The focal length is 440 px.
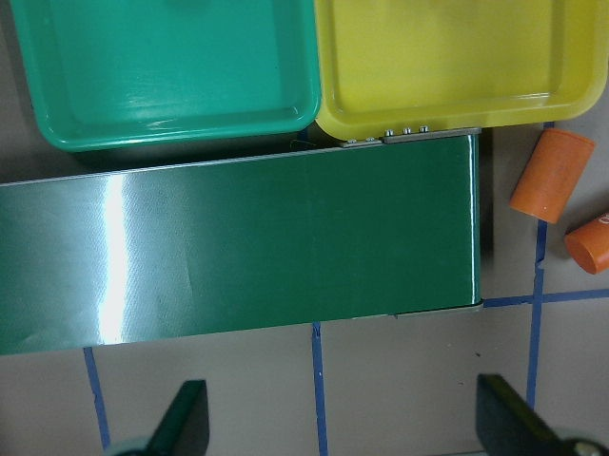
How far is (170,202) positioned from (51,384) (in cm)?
28.2

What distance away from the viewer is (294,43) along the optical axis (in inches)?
15.14

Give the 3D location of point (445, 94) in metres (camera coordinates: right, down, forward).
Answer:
(0.130, -0.125, 0.413)

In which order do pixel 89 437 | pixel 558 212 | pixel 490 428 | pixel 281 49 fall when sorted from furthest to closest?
pixel 89 437
pixel 558 212
pixel 281 49
pixel 490 428

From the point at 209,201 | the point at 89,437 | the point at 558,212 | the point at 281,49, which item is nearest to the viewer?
the point at 209,201

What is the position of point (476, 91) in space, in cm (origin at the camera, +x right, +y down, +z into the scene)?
(15.8, -12.8, 41.3)

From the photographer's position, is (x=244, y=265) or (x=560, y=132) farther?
(x=560, y=132)

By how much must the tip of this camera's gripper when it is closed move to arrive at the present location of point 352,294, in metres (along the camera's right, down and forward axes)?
(0.028, 0.000, 0.226)

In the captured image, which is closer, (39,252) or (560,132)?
(39,252)

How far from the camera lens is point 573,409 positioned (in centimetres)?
50.9

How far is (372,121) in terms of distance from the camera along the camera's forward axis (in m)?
0.395

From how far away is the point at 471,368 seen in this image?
19.33 inches

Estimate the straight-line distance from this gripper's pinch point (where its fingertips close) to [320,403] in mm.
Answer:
365

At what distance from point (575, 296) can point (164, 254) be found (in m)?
0.423

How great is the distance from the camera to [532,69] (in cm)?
40.9

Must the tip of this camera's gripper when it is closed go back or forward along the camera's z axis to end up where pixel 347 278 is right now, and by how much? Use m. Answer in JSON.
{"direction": "forward", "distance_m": 0.223}

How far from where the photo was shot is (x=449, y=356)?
48.7 cm

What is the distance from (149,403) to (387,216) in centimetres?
34.1

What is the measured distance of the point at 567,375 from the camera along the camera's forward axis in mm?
497

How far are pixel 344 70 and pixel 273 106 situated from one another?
0.073 m

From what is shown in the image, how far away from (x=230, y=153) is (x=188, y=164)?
0.069m

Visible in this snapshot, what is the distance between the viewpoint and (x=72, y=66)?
0.396 metres

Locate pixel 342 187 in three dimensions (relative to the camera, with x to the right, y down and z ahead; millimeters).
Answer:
(29, -33, 365)

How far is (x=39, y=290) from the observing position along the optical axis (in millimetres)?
379

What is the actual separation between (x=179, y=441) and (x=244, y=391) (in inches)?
15.73

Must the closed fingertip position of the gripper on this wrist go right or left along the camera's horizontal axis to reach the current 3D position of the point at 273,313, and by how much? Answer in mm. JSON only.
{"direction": "left", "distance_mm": 41}
